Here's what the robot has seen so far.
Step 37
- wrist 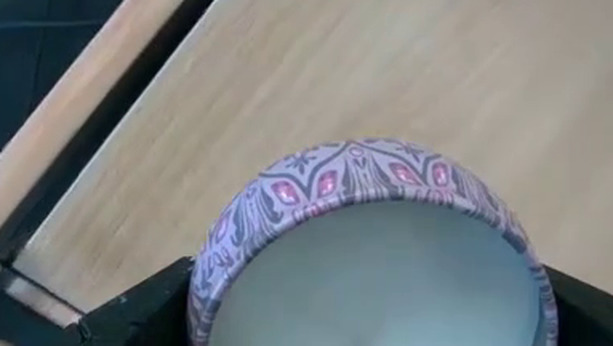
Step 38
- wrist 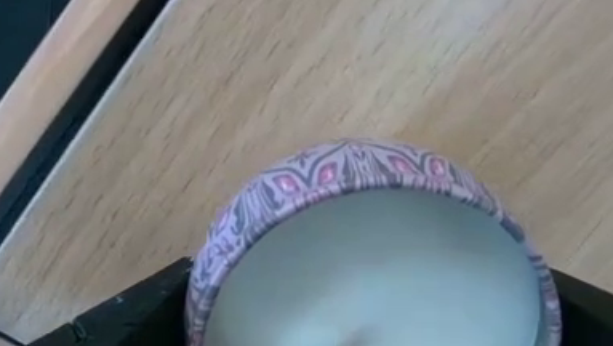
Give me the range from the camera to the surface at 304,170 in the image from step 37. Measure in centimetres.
The depth is 7.9 cm.
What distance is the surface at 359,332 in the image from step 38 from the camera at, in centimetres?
I'd estimate 8.4 cm.
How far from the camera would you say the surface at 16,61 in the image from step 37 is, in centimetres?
Roughly 55.0 cm from the viewpoint.
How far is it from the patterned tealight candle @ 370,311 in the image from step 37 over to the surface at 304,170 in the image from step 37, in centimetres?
Just about 2.6 cm.
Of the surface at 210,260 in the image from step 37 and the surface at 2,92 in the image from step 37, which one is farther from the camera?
Farther: the surface at 2,92 in the image from step 37
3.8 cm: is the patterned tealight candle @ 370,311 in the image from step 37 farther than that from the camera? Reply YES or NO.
YES.
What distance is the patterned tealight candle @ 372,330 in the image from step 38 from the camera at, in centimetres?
Depth: 8.4 cm.
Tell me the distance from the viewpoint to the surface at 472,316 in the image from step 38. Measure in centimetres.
I'd say 8.3 cm.
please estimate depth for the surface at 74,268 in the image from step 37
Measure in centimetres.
14.3 cm or so.
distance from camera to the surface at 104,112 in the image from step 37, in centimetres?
The camera is 27.1 cm from the surface at 104,112 in the image from step 37.
